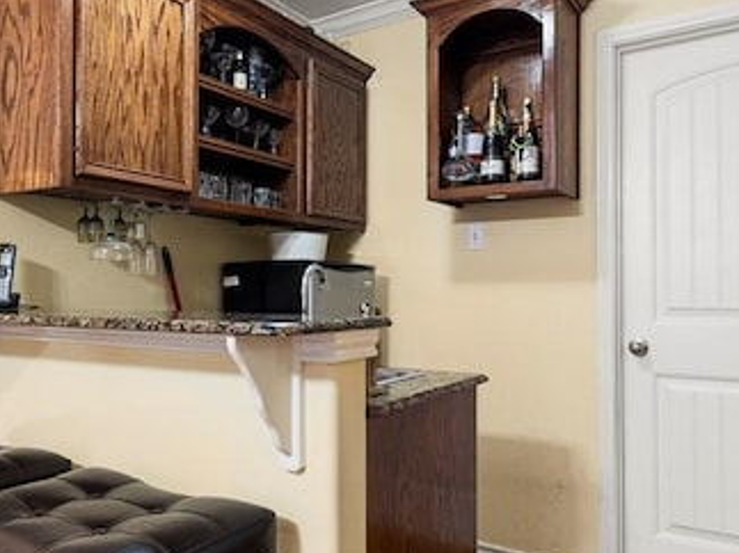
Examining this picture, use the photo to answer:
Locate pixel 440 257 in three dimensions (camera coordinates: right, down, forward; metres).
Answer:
(0.29, -0.08, 2.82)

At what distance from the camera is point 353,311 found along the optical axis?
2627 mm

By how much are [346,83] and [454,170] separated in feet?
2.12

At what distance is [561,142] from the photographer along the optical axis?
7.77 ft

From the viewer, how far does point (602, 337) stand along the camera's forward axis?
2452mm

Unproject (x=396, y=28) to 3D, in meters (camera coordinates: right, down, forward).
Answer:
(0.11, -1.07, 2.93)

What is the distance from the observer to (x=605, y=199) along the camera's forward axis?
8.08 ft

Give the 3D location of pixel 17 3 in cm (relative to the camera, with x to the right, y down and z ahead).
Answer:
(-94, -73, 174)

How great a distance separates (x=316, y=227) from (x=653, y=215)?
1285mm

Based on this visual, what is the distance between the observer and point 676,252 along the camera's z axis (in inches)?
94.2

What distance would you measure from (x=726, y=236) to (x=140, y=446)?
1.96 metres

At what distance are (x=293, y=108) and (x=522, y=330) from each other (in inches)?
48.3

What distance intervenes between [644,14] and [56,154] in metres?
2.00

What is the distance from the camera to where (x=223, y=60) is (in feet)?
7.78

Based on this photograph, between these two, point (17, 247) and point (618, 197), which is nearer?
point (17, 247)

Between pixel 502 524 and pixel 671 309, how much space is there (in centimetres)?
103

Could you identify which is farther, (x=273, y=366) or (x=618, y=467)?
(x=618, y=467)

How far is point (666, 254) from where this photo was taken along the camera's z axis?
2.41 m

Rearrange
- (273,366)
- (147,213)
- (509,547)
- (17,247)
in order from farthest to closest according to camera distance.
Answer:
(509,547) > (147,213) > (17,247) > (273,366)

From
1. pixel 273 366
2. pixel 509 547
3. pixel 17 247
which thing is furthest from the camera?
pixel 509 547

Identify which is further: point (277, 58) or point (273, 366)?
point (277, 58)

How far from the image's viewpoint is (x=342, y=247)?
308 centimetres

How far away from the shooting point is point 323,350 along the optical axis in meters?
1.14
